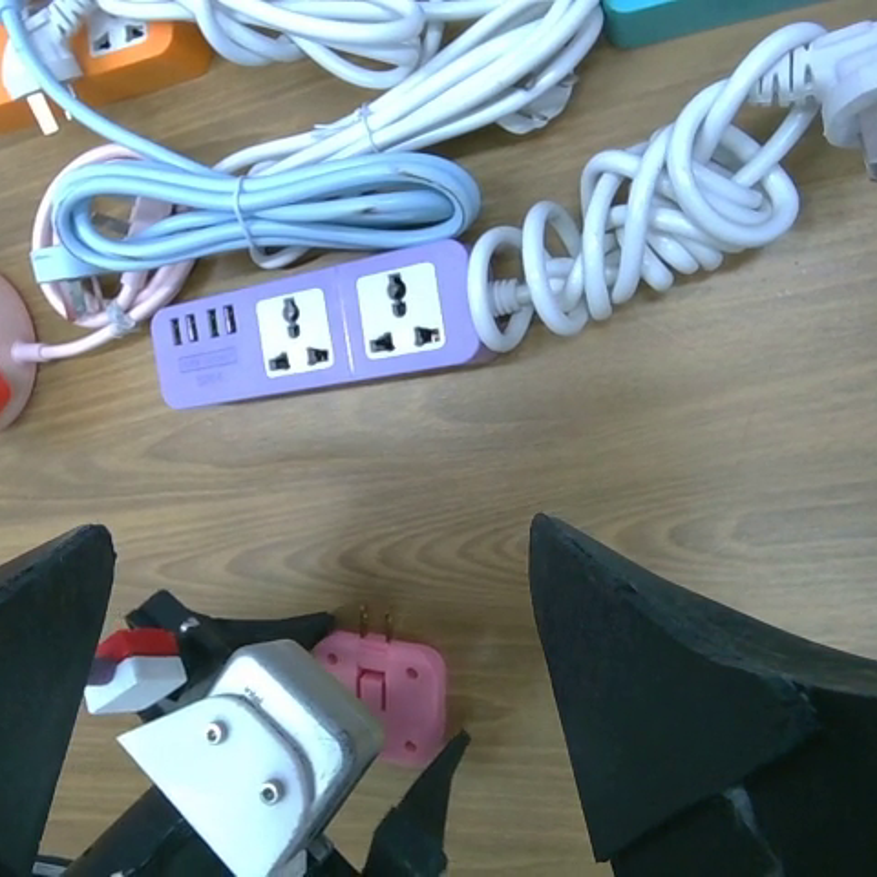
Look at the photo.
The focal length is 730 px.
- If you stuck a marker halfway between the purple power strip and the orange adapter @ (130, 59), which side of the marker would the purple power strip be on, left or right?
- right
- To remove the orange adapter from the shot by discarding one half, left or right, which half goes?
- left
